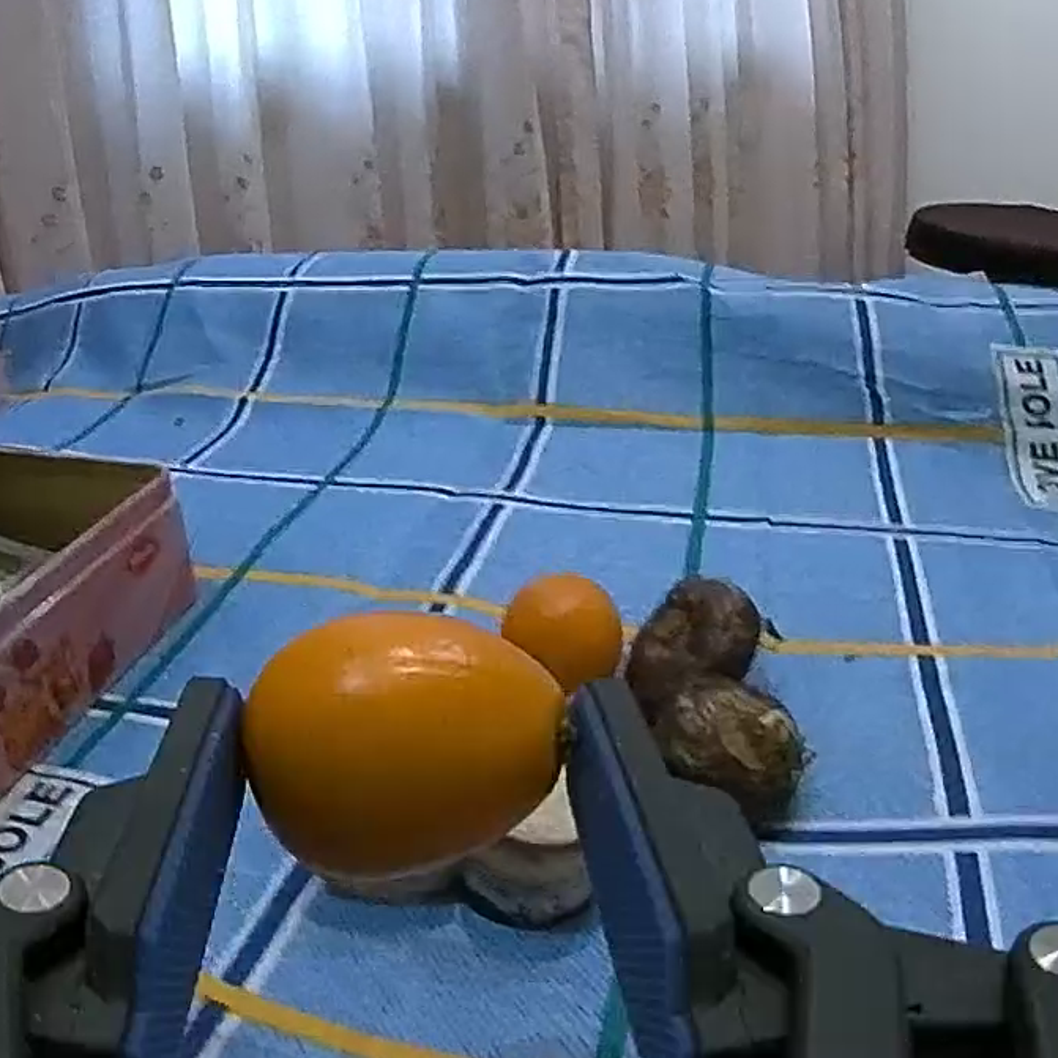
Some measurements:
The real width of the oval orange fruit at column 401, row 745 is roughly 3.7 cm.
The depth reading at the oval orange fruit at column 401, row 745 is 10.5 cm.
